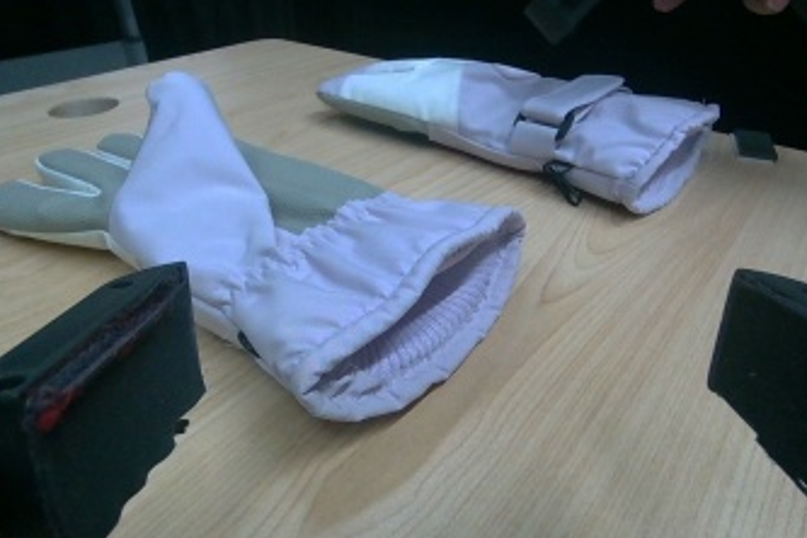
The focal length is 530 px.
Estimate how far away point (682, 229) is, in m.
0.252
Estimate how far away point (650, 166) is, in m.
0.248
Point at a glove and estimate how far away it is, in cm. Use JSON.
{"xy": [614, 141], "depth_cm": 26.0}
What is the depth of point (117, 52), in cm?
129.8
